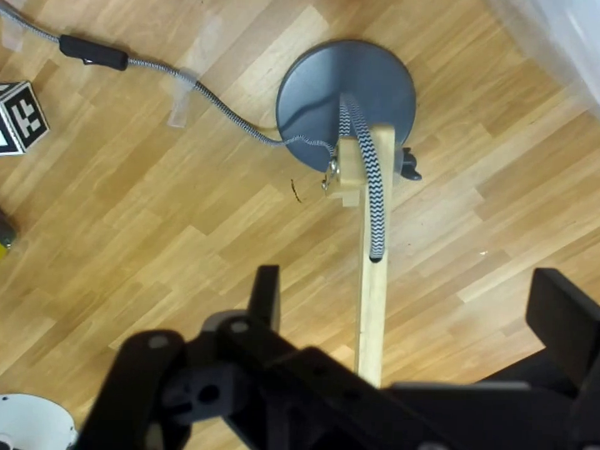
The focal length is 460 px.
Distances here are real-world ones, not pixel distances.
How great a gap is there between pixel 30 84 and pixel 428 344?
60.6cm

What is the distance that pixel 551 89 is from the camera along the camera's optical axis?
17.97 inches

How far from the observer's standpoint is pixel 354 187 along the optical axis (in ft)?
0.813

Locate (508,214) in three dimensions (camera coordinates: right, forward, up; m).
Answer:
(0.255, 0.550, 0.013)

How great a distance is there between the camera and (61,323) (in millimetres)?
672

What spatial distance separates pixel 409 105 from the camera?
459 mm

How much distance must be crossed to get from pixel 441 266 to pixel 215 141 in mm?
330

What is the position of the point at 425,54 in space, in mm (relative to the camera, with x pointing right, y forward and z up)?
(122, 441, 165)

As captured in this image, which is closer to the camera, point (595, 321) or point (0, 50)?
point (595, 321)

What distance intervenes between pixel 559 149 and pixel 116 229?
0.524 m

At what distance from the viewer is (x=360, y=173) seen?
233 mm

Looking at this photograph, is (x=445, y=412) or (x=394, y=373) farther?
(x=394, y=373)

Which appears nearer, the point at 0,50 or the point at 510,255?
the point at 0,50

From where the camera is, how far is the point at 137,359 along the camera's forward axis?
4.02 inches

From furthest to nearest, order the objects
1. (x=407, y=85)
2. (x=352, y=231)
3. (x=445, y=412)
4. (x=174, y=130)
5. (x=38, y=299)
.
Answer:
(x=38, y=299) → (x=352, y=231) → (x=174, y=130) → (x=407, y=85) → (x=445, y=412)

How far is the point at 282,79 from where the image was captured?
460 mm

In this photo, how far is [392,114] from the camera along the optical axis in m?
0.464

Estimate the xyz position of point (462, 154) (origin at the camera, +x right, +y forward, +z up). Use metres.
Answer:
(0.181, 0.502, 0.079)

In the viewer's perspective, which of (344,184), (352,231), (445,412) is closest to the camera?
(445,412)

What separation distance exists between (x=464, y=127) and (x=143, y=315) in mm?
491

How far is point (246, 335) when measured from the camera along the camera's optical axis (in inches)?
4.42

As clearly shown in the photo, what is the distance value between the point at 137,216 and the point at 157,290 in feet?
0.400
